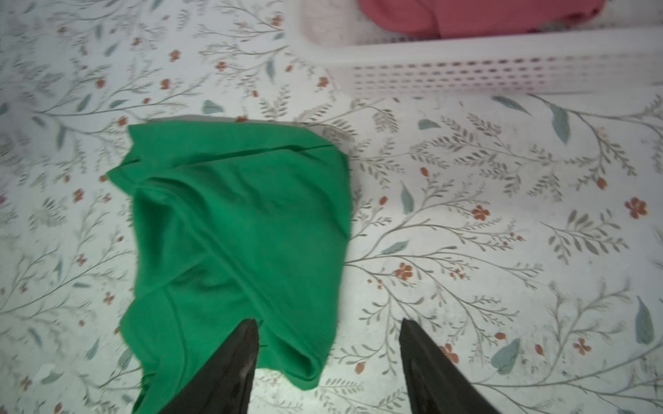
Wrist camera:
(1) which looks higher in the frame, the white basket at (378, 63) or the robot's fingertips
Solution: The white basket at (378, 63).
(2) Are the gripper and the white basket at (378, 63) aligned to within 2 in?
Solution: No.
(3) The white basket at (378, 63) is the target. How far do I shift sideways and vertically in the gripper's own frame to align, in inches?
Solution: 1.4 in to the right and 3.7 in up.
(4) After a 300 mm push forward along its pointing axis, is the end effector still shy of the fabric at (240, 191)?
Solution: No.
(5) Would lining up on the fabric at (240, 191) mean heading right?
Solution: No.
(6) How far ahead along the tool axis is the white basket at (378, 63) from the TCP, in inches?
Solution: Around 4.5 in.
